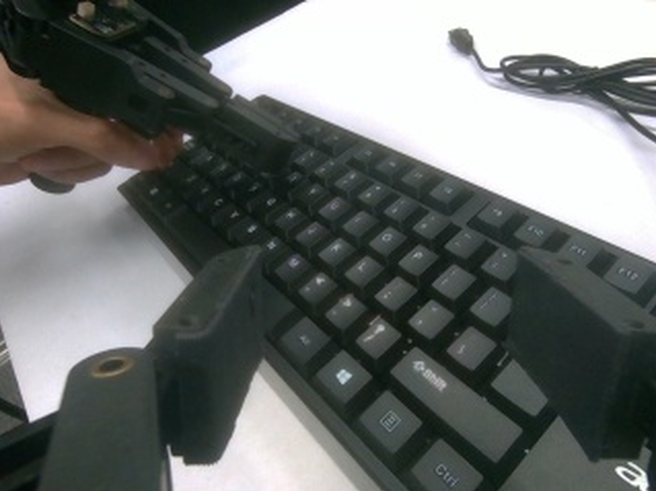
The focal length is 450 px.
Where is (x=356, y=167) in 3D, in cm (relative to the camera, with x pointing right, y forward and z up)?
(1.7, 25.3, 4.4)

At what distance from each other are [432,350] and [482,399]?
2.5cm

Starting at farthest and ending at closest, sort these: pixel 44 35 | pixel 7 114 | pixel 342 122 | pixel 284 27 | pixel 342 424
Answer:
pixel 284 27
pixel 342 122
pixel 7 114
pixel 44 35
pixel 342 424

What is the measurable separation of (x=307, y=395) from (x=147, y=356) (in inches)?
4.24

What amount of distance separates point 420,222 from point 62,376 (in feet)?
0.618

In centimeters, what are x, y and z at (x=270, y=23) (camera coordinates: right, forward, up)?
(-6.6, 52.1, 25.8)

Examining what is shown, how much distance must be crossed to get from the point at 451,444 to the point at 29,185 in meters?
0.385

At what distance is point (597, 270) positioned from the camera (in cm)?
16.4

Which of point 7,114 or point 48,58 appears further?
point 7,114

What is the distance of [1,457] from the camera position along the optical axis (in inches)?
2.44

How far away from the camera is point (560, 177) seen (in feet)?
0.767

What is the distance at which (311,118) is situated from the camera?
11.77 inches

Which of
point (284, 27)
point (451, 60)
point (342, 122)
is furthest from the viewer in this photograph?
point (284, 27)

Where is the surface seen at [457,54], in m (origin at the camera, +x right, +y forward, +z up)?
(0.106, 0.360, 0.156)

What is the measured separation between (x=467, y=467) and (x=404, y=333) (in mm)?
54

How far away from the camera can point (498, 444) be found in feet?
0.436

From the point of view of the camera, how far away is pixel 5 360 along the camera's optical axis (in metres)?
1.121

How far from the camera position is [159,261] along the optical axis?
0.875 ft

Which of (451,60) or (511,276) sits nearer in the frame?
(511,276)

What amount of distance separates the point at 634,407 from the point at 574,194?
0.184 meters

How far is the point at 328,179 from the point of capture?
0.245 m

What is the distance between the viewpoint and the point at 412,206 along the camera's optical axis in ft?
0.696

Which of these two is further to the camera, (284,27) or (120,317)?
(284,27)
